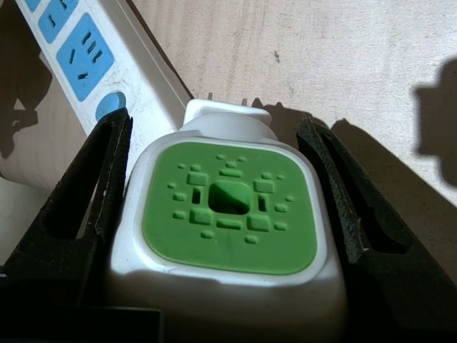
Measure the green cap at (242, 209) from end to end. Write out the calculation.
True span ≈ 3.5 cm
Opposite edges: (146, 200), (313, 216)
Span in the image = √((313 − 146)² + (216 − 200)²) = 168 px
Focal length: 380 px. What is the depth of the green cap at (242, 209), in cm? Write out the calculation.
Distance from the camera = focal length × true span / span in the image = 380 × 3.5 / 168 = 7.9 cm
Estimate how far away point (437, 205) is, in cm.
13.6
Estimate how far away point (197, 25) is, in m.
0.193
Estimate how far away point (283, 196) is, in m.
0.082
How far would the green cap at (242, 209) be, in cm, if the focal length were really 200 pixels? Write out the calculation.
Distance from the camera = focal length × true span / span in the image = 200 × 3.5 / 168 = 4.2 cm
